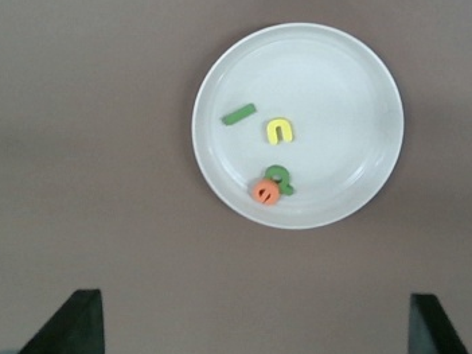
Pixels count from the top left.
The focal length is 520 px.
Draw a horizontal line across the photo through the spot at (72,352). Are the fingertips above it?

Yes

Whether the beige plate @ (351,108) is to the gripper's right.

Yes

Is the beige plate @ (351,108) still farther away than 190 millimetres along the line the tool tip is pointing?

Yes

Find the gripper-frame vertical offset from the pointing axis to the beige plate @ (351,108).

26 millimetres up

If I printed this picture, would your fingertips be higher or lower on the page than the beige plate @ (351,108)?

Lower

